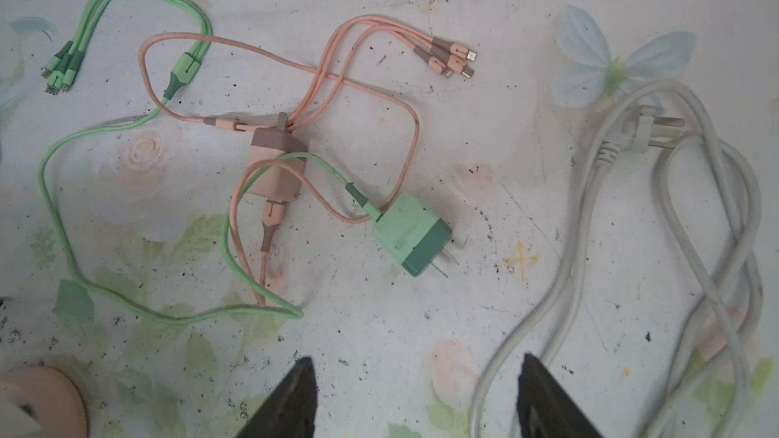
Query: If the robot picked up the pink charger near (276, 170), which horizontal direction would it need to carry it to reach the green charger near (413, 236)?
(A) left (B) right
Result: B
Query: The pink charger near (276, 170) is the goal: which vertical direction on screen gets the green charger near (413, 236) there?
(A) up (B) down
Result: A
